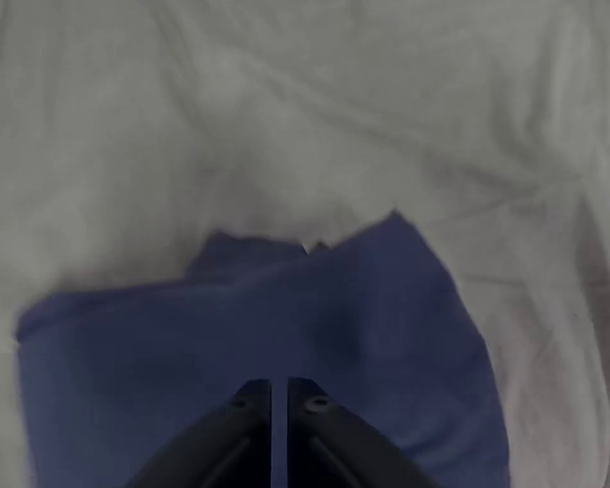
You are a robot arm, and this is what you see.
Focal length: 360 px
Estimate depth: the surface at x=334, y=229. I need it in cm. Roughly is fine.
Around 20 centimetres
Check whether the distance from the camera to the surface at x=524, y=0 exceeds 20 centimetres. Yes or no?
Yes
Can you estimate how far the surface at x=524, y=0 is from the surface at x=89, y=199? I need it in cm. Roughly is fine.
Around 46 centimetres
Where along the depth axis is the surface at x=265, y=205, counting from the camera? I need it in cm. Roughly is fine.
Around 20 centimetres
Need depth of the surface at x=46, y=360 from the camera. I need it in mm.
Around 147 millimetres
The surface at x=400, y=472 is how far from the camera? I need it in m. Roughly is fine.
Around 0.07 metres
